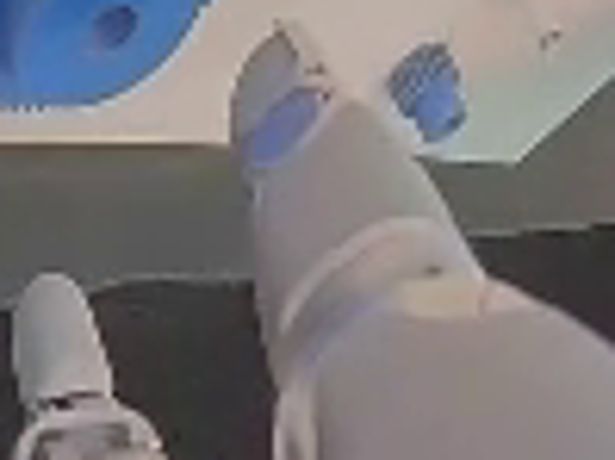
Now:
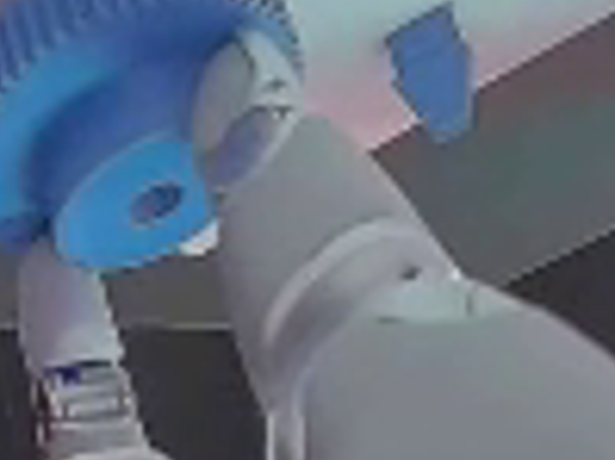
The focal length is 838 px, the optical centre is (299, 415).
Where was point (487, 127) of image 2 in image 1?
out of view
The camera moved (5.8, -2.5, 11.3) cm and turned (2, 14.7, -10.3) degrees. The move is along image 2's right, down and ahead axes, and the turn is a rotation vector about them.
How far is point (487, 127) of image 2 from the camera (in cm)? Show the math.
Match in image 1: out of view, so can't triangulate
Estimated depth ~ 30.9 cm
